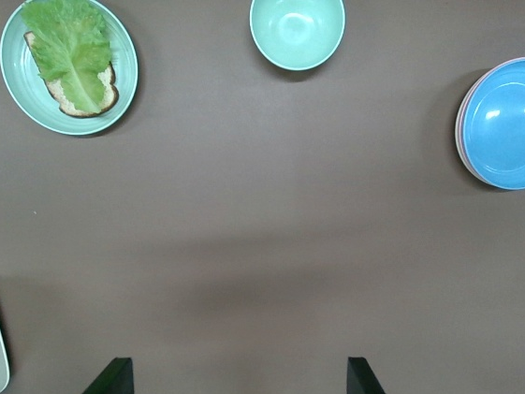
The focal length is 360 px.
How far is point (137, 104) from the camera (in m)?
0.57
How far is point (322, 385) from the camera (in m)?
0.68
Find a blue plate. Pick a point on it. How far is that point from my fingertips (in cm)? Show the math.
Where the fingertips would meet: pixel (241, 365), depth: about 16.4 cm
Blue plate: pixel (511, 117), depth: about 58.6 cm
Forward = object depth - fingertip depth = 58.6 - 16.4 = 42.2 cm
Right of the fingertips: about 41.4 cm
Down from the fingertips: about -24.4 cm
Distance = sqrt(forward^2 + right^2 + down^2) = sqrt(42.2^2 + 41.4^2 + (-24.4)^2) = 64.0 cm
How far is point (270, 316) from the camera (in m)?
0.65
